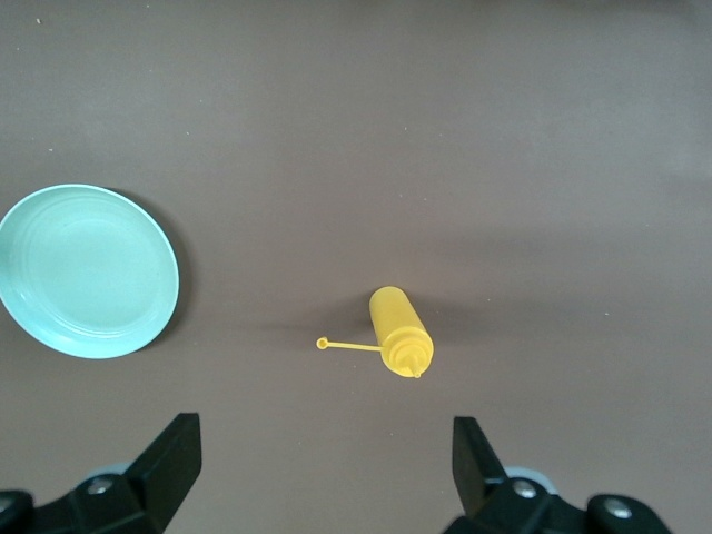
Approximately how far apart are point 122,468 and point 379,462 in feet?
1.110

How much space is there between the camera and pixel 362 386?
0.547 meters

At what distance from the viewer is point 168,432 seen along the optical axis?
0.436ft

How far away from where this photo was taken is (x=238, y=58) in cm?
45.0

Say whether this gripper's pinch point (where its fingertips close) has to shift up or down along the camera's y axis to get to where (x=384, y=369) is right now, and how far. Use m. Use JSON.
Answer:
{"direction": "down", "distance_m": 0.068}

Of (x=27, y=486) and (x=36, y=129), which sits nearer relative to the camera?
(x=36, y=129)

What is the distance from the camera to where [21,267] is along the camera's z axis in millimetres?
481

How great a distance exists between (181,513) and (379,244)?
17.97 inches

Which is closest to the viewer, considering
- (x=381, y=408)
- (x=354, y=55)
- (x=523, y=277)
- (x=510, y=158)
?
(x=354, y=55)

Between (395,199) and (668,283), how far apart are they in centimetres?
36.1

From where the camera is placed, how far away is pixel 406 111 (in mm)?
470

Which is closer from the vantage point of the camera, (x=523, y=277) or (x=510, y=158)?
(x=510, y=158)

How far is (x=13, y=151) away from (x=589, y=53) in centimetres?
63.3

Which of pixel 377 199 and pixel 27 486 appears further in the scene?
pixel 27 486

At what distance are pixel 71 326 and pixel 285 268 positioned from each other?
262mm

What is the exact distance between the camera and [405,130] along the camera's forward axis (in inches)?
18.68

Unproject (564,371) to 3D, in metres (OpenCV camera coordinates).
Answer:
(0.267, 0.133, 0.556)

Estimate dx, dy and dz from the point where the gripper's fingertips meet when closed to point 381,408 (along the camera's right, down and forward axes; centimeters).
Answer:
(4.0, 12.2, 39.3)

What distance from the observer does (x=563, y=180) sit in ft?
1.626

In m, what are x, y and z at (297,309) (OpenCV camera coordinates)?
(-0.073, 0.049, 0.518)

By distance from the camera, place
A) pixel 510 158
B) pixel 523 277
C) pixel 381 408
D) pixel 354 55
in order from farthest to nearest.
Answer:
1. pixel 381 408
2. pixel 523 277
3. pixel 510 158
4. pixel 354 55

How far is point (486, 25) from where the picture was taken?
453mm

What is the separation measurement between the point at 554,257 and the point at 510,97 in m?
0.194

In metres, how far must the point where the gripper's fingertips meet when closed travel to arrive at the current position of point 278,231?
0.356

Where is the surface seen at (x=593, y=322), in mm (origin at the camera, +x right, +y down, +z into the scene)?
(297, 67, 541)

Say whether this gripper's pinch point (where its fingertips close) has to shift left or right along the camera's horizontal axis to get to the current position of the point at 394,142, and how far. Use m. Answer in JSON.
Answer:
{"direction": "right", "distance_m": 0.050}

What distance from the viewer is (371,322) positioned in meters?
0.527
